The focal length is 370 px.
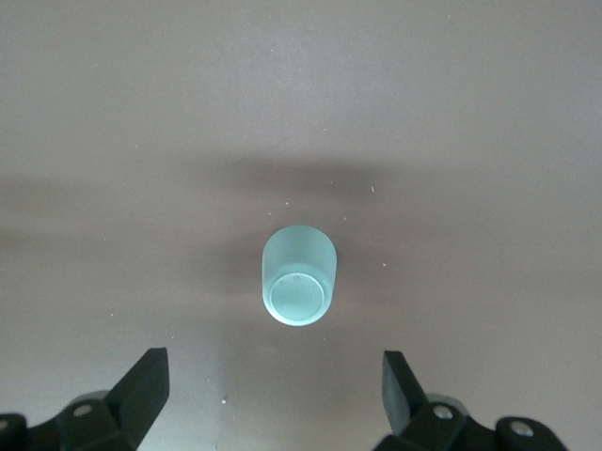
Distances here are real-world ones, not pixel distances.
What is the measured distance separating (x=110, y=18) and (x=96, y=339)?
327 mm

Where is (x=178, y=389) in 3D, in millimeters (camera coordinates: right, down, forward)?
(-146, 190, 421)

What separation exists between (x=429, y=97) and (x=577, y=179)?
0.167 meters

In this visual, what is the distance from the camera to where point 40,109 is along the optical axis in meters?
0.335

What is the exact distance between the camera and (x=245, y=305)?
0.390 m

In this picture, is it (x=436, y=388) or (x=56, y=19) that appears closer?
(x=56, y=19)

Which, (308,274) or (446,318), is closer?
(308,274)

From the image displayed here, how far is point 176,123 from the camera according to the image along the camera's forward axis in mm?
337

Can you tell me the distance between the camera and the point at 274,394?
0.421 metres

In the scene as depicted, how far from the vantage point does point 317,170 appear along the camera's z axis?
1.141 ft

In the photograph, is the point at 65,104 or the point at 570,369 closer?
the point at 65,104

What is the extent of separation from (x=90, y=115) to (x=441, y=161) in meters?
0.332

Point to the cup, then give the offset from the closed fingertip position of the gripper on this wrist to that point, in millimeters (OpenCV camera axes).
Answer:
(298,276), offset (7, -20, 126)

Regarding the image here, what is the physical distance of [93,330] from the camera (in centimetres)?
40.1

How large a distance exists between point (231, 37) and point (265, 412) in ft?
1.323

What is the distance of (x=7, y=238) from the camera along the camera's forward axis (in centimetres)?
37.1

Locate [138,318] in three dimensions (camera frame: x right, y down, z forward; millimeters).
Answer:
(-180, 100, 395)

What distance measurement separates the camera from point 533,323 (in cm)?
39.1
